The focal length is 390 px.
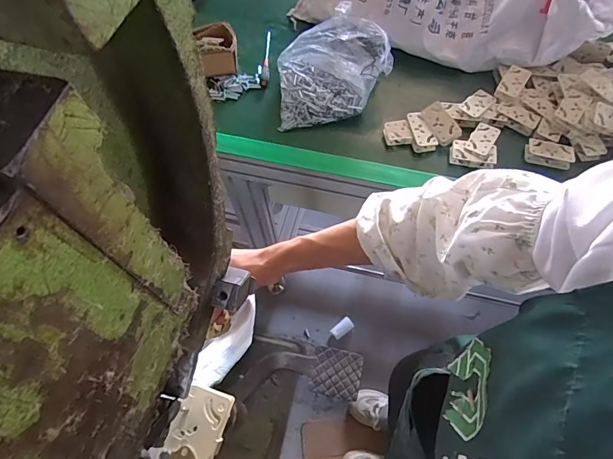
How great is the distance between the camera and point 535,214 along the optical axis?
296mm

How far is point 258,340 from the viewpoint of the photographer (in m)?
1.312

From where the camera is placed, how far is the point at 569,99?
0.715 meters

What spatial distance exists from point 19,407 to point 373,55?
0.753m

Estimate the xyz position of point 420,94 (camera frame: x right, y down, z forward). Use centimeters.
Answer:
(24.5, -29.1, 83.0)

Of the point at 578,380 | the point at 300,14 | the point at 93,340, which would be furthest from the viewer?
the point at 300,14

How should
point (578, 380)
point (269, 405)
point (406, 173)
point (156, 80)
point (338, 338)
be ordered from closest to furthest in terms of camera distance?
point (156, 80) < point (578, 380) < point (406, 173) < point (269, 405) < point (338, 338)

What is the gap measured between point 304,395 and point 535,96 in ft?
3.480

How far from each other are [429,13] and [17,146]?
2.935ft

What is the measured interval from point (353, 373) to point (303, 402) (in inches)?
8.08

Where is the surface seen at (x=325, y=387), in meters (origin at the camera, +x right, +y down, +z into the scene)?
(0.057, 0.478, 1.193)

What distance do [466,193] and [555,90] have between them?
0.570 m

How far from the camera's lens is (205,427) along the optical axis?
33.4cm

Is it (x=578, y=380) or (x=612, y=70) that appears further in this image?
(x=612, y=70)

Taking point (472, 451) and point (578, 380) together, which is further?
point (472, 451)

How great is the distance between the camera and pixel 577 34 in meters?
0.751

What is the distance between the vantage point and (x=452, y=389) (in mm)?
345

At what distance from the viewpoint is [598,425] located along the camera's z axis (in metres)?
0.170

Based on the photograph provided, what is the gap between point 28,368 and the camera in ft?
0.325

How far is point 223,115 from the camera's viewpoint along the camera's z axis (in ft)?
2.583

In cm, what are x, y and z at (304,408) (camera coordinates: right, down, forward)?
(-0.6, 57.8, 127.2)

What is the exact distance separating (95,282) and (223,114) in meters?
0.725

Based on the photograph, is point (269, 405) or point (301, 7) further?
point (269, 405)
